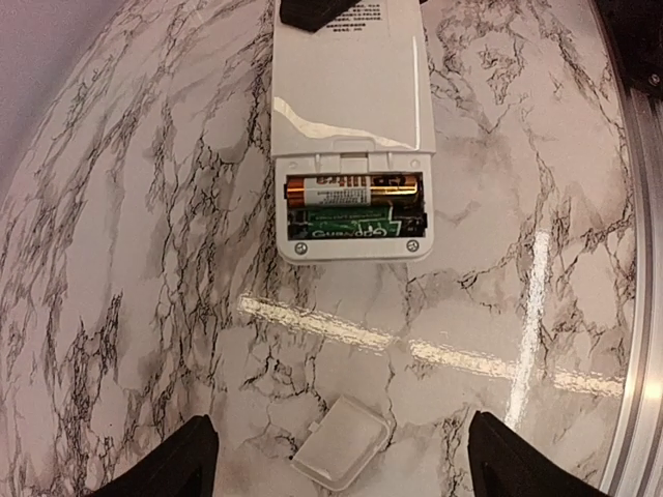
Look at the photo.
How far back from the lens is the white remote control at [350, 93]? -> Approximately 10.6 centimeters.
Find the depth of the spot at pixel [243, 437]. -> Approximately 20.4 centimeters.
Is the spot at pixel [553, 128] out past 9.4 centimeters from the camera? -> Yes.
